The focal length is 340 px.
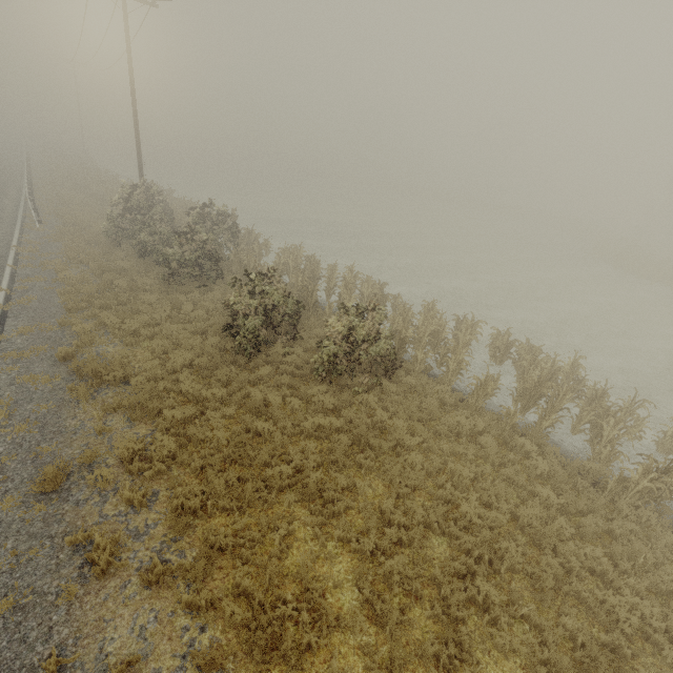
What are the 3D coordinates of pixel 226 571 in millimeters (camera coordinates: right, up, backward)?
(-2037, -4357, -6238)

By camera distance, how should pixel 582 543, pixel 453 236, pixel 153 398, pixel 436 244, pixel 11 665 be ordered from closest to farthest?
pixel 11 665, pixel 582 543, pixel 153 398, pixel 436 244, pixel 453 236

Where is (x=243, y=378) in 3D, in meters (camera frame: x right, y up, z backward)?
(-2.91, -1.30, -10.52)

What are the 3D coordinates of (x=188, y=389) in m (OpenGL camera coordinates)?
(-4.21, -1.51, -9.59)

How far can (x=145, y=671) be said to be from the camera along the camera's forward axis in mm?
4863

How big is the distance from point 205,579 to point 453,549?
4.96 meters

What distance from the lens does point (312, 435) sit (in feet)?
30.7

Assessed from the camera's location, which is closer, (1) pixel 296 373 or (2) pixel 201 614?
(2) pixel 201 614

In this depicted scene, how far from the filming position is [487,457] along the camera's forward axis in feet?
30.7

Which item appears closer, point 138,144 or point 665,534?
point 665,534

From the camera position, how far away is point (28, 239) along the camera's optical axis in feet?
62.4

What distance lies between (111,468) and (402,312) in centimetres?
1145

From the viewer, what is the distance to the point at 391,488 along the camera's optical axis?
26.0 feet

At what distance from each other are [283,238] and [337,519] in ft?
81.1

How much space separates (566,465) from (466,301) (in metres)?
12.8

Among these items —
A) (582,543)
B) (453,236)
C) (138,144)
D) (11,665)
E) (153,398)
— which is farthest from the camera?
(453,236)

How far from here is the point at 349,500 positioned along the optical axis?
7500 mm

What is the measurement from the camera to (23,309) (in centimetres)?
1277

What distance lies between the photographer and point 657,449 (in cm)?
1081

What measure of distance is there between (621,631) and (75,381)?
1400 centimetres

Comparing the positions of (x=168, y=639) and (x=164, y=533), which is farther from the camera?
(x=164, y=533)
